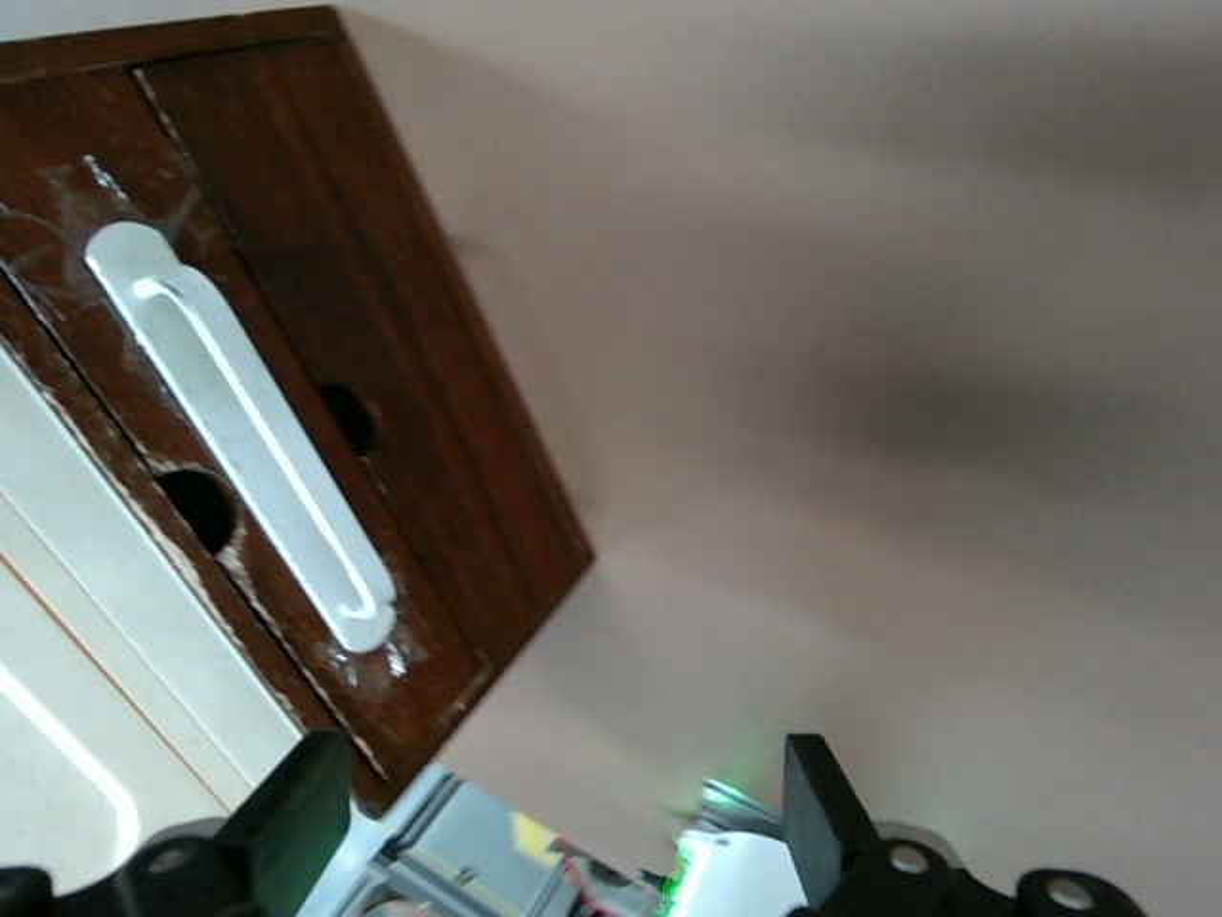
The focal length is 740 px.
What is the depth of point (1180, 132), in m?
0.23
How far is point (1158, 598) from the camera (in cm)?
32.7
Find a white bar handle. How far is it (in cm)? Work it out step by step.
Location: (239, 430)
Edges: (116, 223), (390, 633)
Span in pixels = sqrt((390 - 116)^2 + (633 - 223)^2) = 493 px
True span: about 21.3 cm
Depth = focal length * true span / span in pixels = 740 * 21.3 / 493 = 32.0 cm
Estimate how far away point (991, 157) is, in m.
0.26
